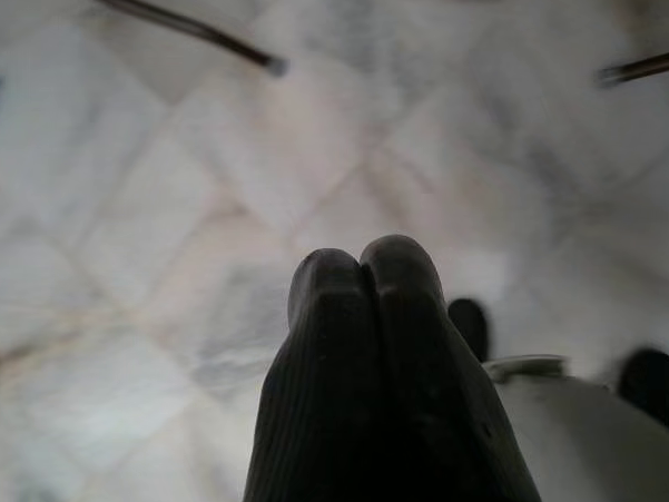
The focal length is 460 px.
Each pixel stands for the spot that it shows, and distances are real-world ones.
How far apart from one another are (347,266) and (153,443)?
746 mm

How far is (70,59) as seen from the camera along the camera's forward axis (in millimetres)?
815

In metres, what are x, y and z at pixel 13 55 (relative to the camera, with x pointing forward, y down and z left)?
(0.816, -0.363, 0.594)

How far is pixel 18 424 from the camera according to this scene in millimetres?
769

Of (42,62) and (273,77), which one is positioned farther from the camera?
(42,62)

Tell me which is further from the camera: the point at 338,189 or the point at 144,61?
the point at 144,61

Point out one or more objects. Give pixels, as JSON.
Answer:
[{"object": "floor", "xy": [170, 202]}]

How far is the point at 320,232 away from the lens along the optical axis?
0.670 metres

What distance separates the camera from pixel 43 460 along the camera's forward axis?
0.758m

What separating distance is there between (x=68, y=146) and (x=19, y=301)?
28.9cm

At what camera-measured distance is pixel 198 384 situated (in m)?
0.689

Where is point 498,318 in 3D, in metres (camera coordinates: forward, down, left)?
(0.638, 0.096, -0.232)

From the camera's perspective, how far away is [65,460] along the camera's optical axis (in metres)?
0.748

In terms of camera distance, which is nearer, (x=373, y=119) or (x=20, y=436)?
(x=373, y=119)

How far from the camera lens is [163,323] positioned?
702mm

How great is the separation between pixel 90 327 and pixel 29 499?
0.319 meters

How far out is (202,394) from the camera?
688mm

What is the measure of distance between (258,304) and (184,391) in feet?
0.596
